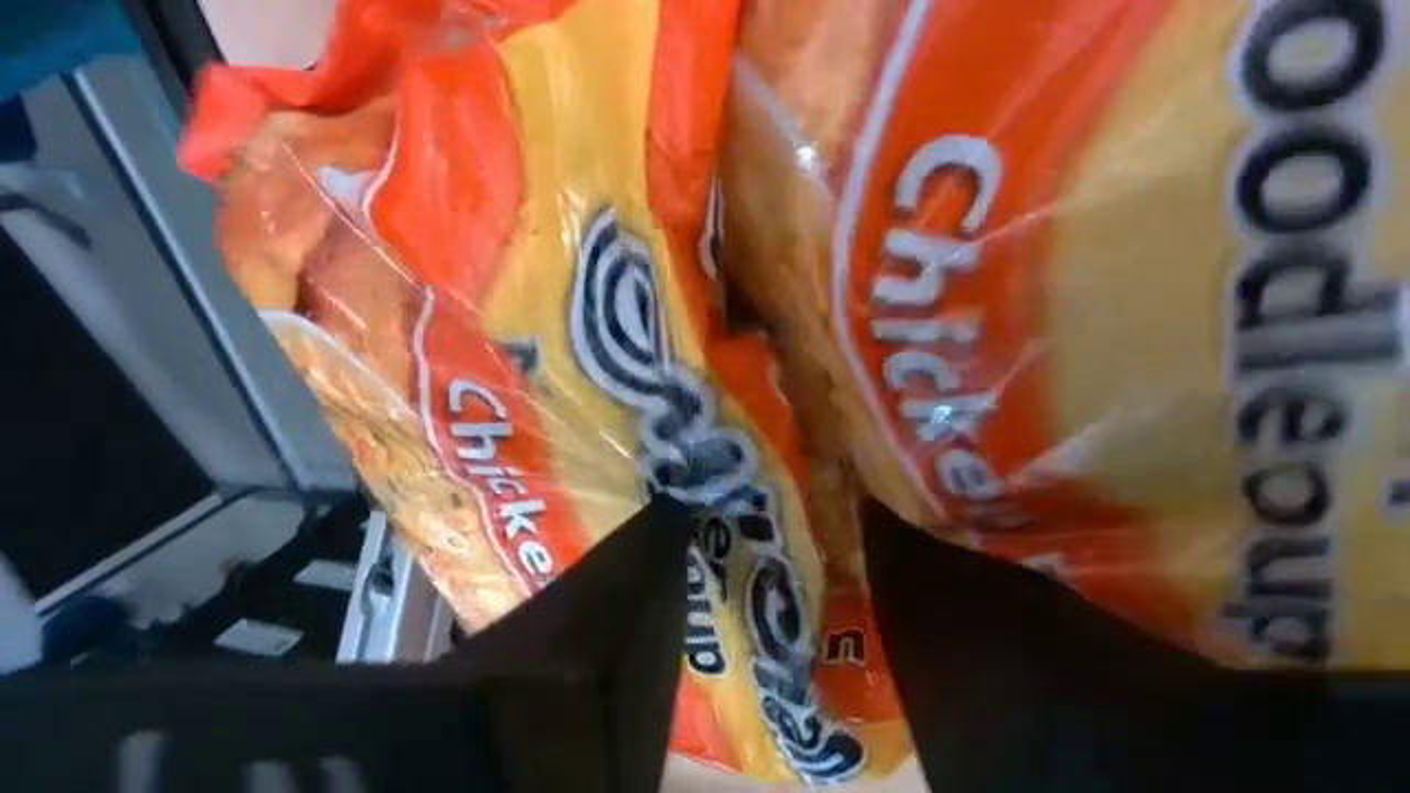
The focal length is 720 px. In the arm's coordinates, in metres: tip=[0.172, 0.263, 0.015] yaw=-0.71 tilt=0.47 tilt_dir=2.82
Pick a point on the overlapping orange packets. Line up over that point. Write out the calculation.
Overlapping orange packets: pixel (750, 476)
Where the gripper would land: (783, 523)
Error right in the image ~ 0.001 m
Error up in the image ~ 0.019 m
Image right, in the arm's axes = (cos(yaw), sin(yaw)) = (cos(-0.71), sin(-0.71)) = (0.758, -0.652)
Image up, in the arm's axes = (-sin(yaw), cos(yaw)) = (0.652, 0.758)
Move = error right * image right + error up * image up = 0.001 * (0.758, -0.652) + 0.019 * (0.652, 0.758) = (0.013, 0.014) m
Target = tip + move = (0.172, 0.263) + (0.013, 0.014) = (0.185, 0.277) m
Distance to move = sqrt(0.013**2 + 0.014**2) = 0.019 m
Already lined up (within 0.02 m)? 0.019 < 0.02, so yes
